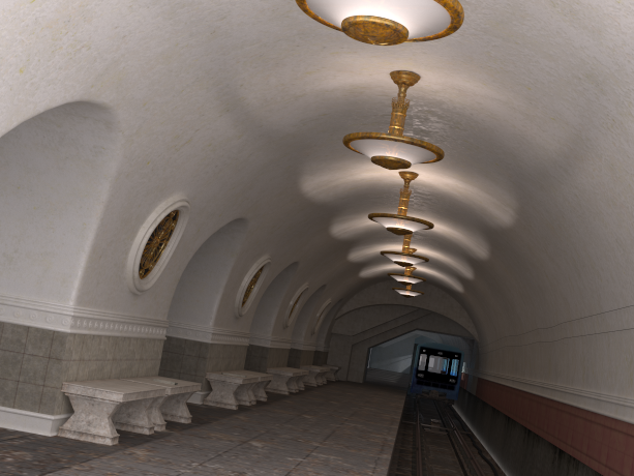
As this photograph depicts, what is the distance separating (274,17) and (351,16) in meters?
2.29

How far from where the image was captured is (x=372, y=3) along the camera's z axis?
203 inches

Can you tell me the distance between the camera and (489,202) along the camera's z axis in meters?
13.7

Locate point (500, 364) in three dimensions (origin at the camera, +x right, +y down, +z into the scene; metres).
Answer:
(5.02, 3.47, 24.98)

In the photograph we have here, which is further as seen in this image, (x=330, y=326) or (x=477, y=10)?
(x=330, y=326)

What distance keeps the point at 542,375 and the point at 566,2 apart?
37.4ft

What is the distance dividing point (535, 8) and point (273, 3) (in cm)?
200

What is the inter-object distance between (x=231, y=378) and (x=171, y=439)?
482cm

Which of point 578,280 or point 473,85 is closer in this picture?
point 473,85

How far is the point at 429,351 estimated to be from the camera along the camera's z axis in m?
41.5

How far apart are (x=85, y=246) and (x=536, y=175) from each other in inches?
202

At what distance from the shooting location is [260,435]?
11.5 metres

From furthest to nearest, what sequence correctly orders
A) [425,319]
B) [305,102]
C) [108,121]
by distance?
[425,319]
[305,102]
[108,121]

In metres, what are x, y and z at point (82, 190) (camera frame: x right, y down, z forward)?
(-2.17, -0.43, 8.53)

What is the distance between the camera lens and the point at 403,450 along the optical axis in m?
22.5

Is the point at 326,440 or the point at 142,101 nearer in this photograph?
the point at 142,101

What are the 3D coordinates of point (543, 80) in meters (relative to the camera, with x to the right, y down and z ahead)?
(1.91, -1.33, 7.77)

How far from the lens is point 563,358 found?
1435 centimetres

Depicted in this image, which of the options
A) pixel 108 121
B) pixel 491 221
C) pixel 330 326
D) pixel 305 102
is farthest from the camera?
pixel 330 326

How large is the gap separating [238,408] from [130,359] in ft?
14.9

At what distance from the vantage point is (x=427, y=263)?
85.5 feet

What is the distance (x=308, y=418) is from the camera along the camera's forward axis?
15104 mm

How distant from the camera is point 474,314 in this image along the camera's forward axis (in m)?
30.0
